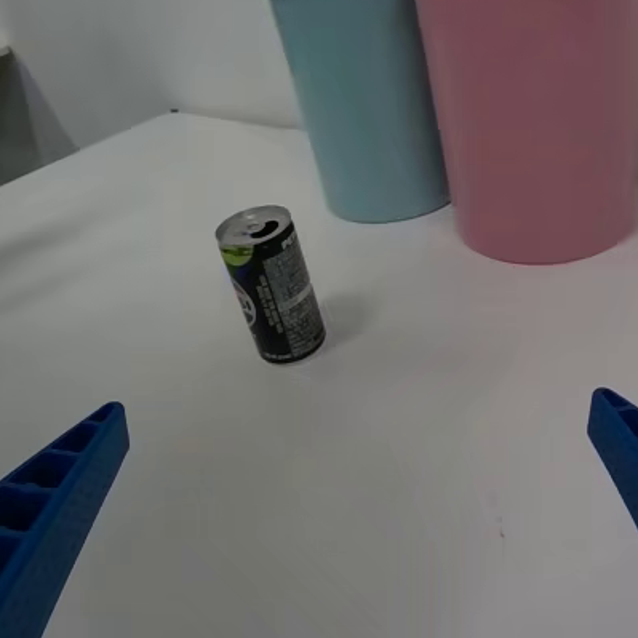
What's the can at (272, 287)'s width? Roughly is fine. Tell me briefly.
I'd put it at 2 inches.
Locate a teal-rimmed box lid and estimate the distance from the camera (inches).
The camera can't see the teal-rimmed box lid from here.
